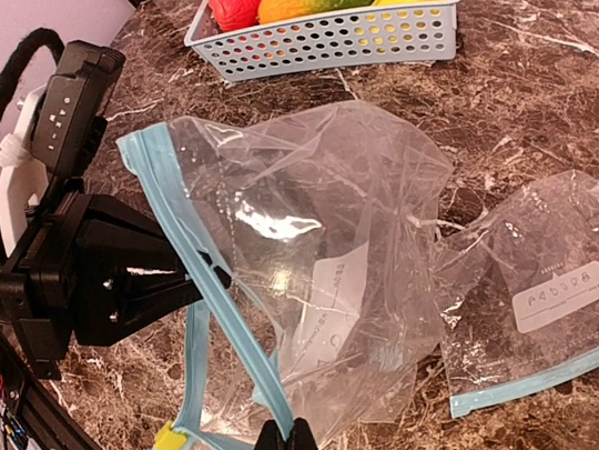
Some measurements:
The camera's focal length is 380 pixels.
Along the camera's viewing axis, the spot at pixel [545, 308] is 23.4 cm out.
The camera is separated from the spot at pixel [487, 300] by 25.5 cm.
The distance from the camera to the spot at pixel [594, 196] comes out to 24.8 cm.
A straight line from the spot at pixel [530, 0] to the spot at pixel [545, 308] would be 35.0 cm long.
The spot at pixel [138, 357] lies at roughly 34.8 cm from the camera.
